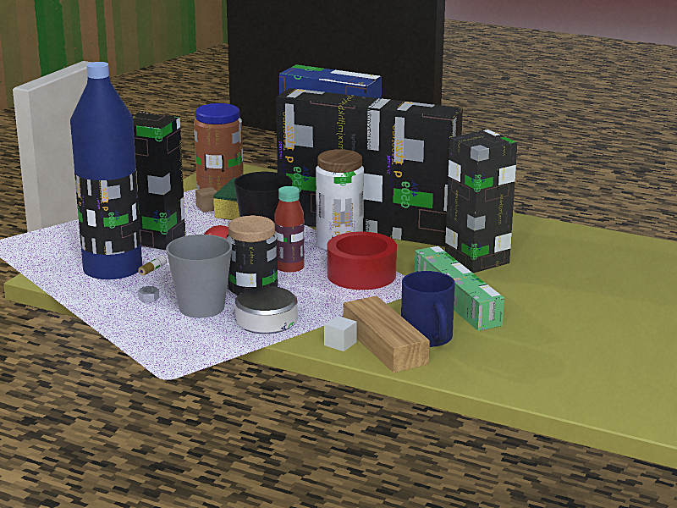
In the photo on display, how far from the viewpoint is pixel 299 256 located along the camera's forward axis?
1.868m

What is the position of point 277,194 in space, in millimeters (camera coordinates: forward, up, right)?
(1893, 90, -92)

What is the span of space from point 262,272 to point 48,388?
139.7 cm

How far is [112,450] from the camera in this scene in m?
2.760

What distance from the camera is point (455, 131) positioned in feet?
6.232

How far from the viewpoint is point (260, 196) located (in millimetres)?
1888

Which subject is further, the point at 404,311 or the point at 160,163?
the point at 160,163

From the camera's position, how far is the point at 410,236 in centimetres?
197.7

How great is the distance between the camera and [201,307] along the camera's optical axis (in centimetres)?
172.6

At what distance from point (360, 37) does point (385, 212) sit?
8.473ft

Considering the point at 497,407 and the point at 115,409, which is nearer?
the point at 497,407

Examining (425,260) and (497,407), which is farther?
(425,260)

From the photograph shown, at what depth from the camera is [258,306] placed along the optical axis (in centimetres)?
169.1

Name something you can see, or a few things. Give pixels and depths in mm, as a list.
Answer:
- box (159, 179): 1898 mm

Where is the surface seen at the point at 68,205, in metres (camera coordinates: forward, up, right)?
(3.445, 0.133, -0.736)

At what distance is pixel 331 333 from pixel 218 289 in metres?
0.179

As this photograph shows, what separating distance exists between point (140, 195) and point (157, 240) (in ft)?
0.246

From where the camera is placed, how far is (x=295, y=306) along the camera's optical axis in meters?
1.704
